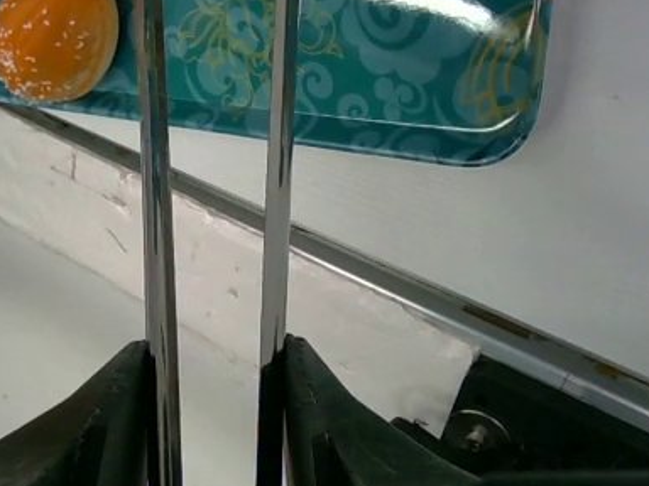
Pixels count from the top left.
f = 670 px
Depth reading at the spot at pixel column 563, row 191? Answer in a sentence.
Answer: The depth is 24.2cm.
Between the spot at pixel column 619, row 58 and the spot at pixel column 7, row 245, which is nearer the lens? Tell me briefly.
Answer: The spot at pixel column 619, row 58, I think.
The spot at pixel column 36, row 83 and the spot at pixel column 127, row 137: which one is nearer to the camera? Answer in a sentence.
Answer: That would be the spot at pixel column 36, row 83.
How far back from the lens is the spot at pixel column 563, row 346? Tell me briefly.
Answer: 27.1cm.
The spot at pixel column 303, row 41 — depth? Tell me briefly.
Answer: Estimated at 26.0cm.
